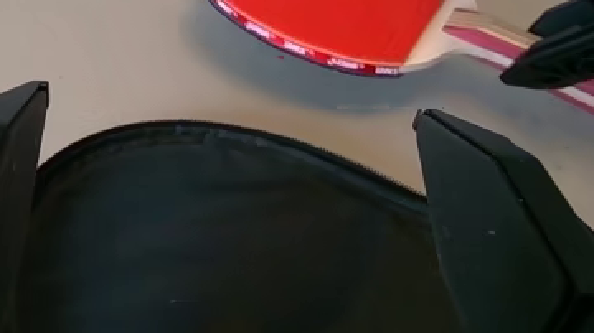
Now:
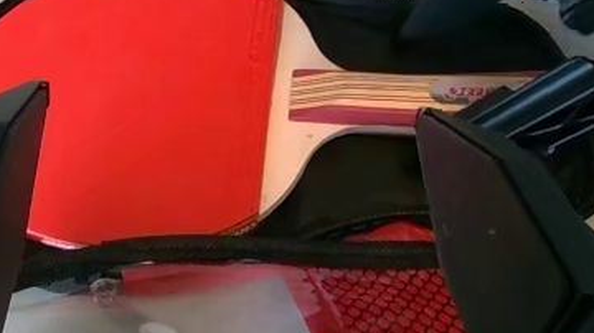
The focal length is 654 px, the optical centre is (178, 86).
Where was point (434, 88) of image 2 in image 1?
hidden
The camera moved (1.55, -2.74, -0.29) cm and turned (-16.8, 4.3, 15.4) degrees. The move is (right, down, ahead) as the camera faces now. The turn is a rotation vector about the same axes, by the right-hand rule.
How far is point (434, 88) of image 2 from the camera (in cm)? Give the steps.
Match in image 1: hidden, so can't triangulate
Depth ~ 24.8 cm
